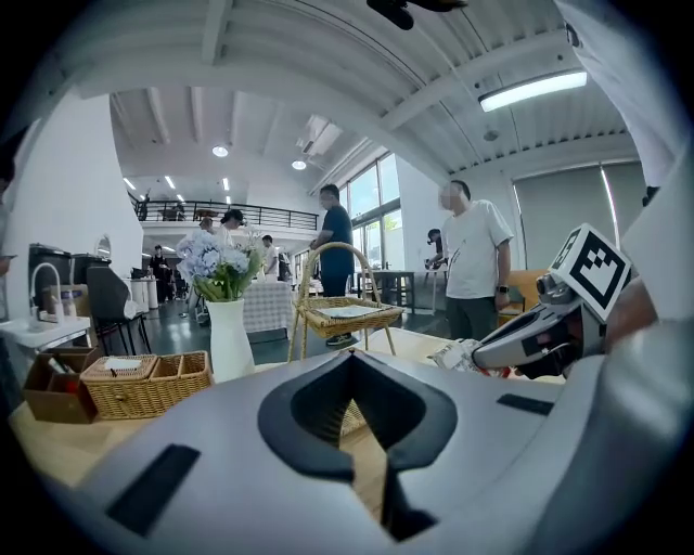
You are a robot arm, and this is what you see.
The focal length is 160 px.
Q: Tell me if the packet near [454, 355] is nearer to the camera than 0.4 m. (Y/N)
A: Y
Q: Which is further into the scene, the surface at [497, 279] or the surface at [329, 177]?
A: the surface at [329, 177]
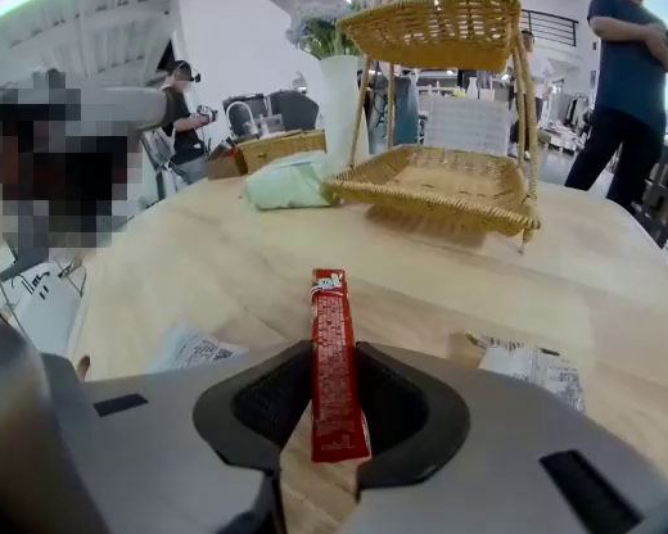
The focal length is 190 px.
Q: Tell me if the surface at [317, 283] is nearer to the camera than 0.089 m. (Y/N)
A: N
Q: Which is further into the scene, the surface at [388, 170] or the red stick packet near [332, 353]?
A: the surface at [388, 170]
